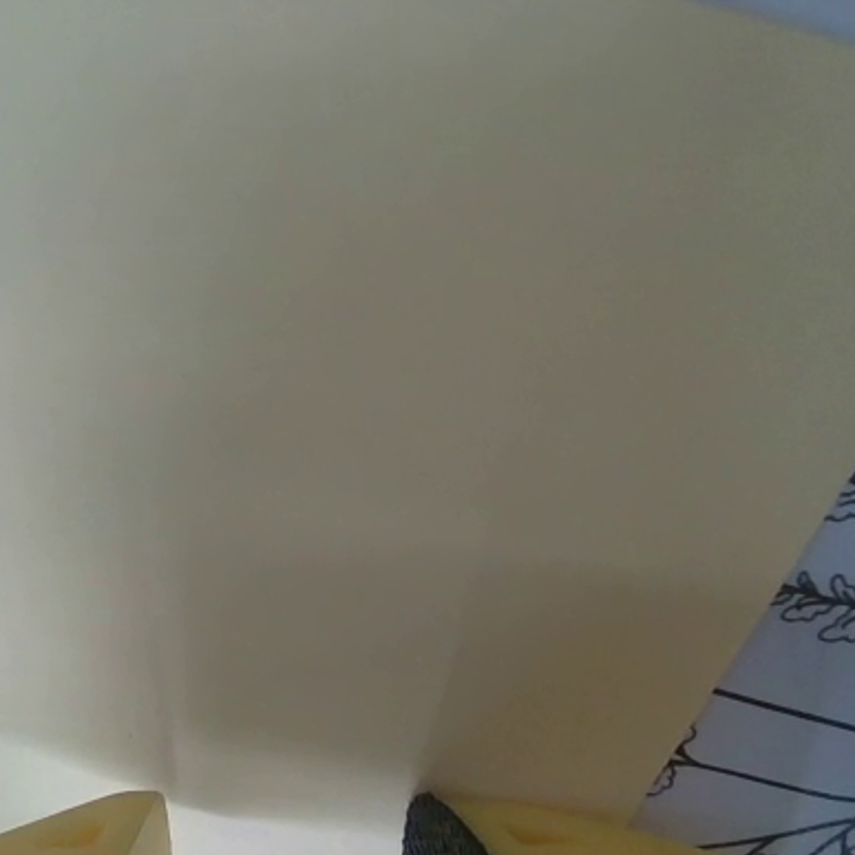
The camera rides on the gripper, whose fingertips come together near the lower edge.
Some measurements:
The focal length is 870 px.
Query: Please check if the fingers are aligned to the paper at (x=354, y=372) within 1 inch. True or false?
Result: False.
